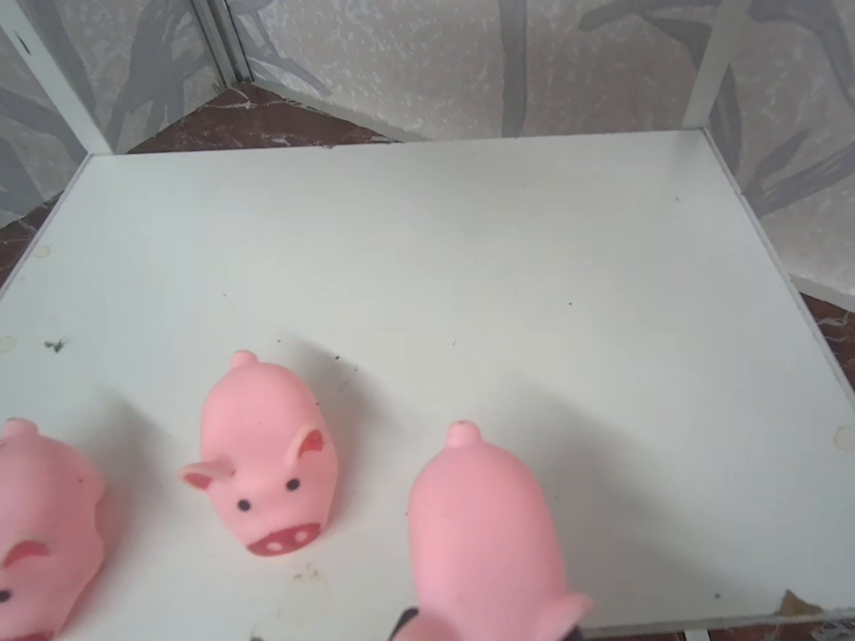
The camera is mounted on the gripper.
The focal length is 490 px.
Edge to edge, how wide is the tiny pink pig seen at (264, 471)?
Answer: 3.6cm
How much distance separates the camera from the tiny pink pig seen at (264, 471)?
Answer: 11.5cm
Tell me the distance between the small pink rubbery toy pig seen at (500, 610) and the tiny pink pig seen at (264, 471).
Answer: 6.6cm
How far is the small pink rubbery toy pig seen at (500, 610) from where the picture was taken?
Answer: 7.9cm
